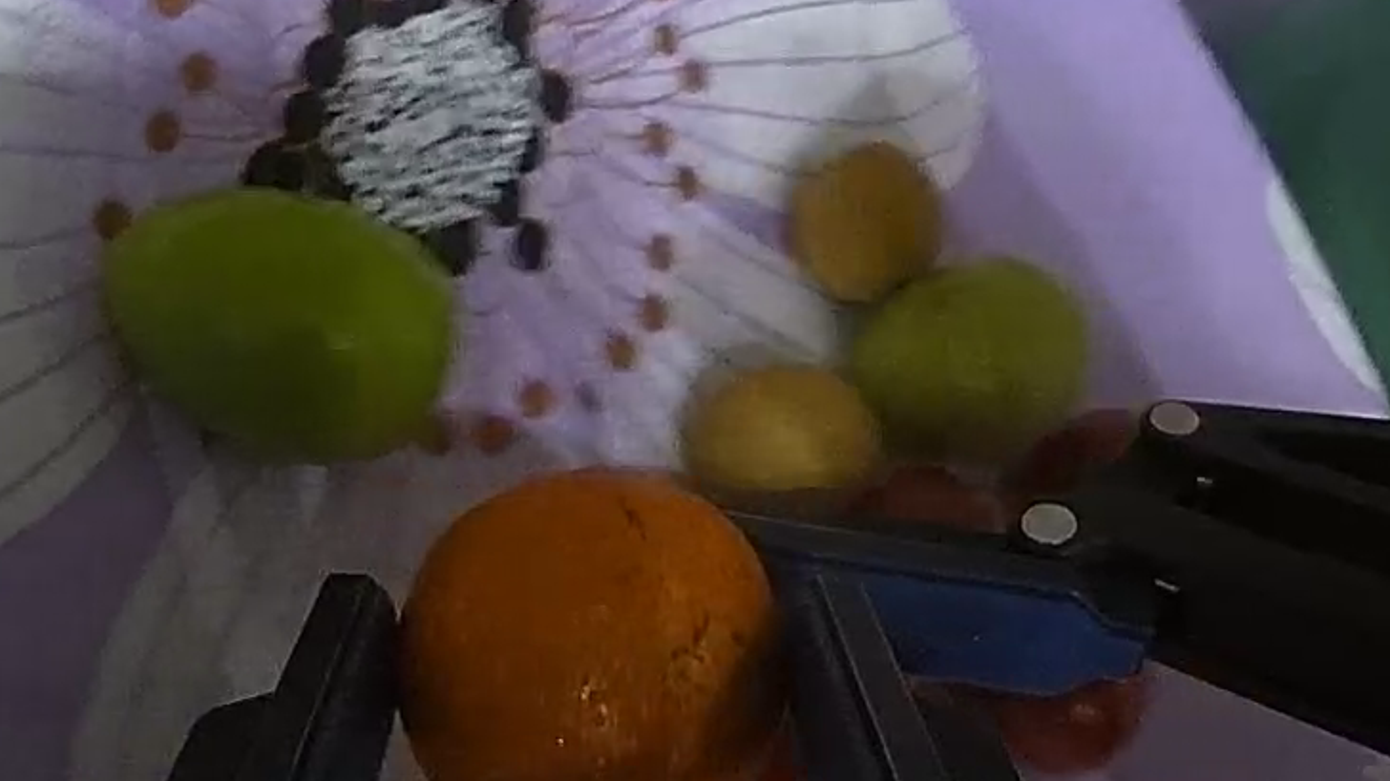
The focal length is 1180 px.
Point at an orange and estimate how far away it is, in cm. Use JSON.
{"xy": [592, 669], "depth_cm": 10.4}
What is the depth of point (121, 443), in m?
0.135
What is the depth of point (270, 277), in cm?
13.2
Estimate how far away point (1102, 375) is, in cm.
21.7
